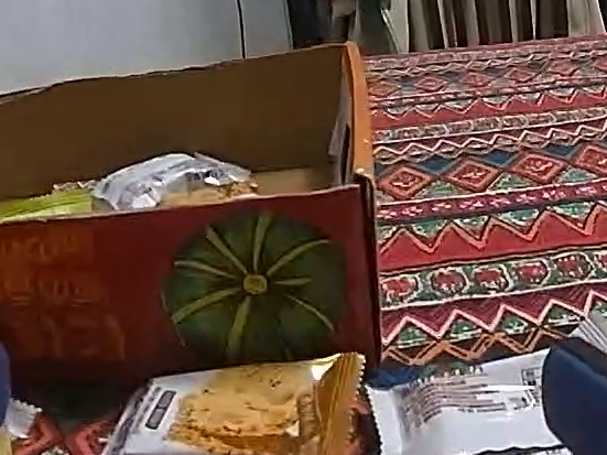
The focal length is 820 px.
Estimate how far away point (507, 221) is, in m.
0.370
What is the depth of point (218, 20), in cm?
204.8
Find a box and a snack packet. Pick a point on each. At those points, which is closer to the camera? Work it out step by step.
Box: at (131, 296), depth ≈ 26.5 cm
Snack packet: at (248, 431), depth ≈ 22.3 cm
Comparison: 22.3 < 26.5
Closer: snack packet
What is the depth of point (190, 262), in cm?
25.9
